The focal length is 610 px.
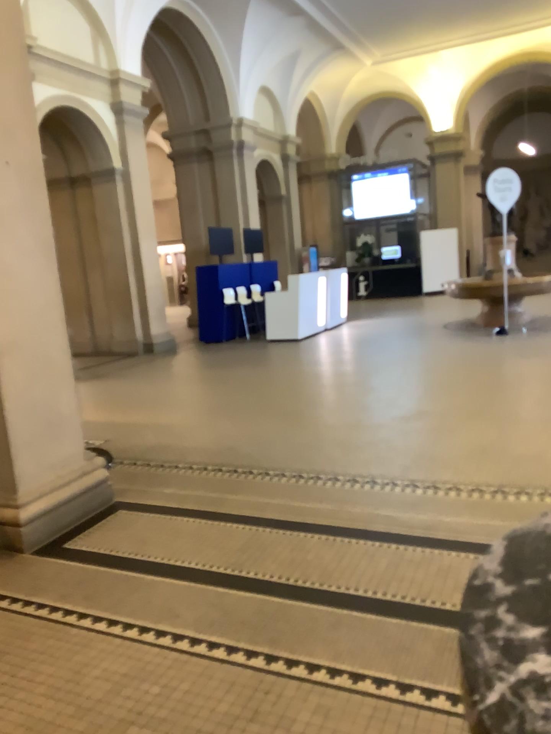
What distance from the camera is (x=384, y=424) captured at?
4.89m

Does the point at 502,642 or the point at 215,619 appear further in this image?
the point at 215,619

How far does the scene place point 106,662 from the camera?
7.29 ft

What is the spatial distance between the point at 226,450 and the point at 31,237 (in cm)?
207

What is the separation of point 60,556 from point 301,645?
1.47 meters

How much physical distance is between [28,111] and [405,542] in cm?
303

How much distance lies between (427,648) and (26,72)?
346 centimetres

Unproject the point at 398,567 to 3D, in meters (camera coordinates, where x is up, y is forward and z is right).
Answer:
(-0.93, 2.71, 0.56)

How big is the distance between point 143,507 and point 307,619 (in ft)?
5.16

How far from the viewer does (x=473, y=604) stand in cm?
48

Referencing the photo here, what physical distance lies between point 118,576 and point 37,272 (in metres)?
1.70

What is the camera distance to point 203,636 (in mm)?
2326

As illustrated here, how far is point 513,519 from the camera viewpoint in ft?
10.1

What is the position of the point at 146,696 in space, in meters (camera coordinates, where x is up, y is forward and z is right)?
(-1.14, 2.04, -0.43)

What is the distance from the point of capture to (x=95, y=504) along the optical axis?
361 cm

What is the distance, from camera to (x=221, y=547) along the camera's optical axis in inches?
121

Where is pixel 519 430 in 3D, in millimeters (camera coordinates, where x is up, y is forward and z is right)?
(-517, 4402, 1781)

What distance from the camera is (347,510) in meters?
3.44

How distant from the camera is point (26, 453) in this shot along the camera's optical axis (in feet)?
10.9
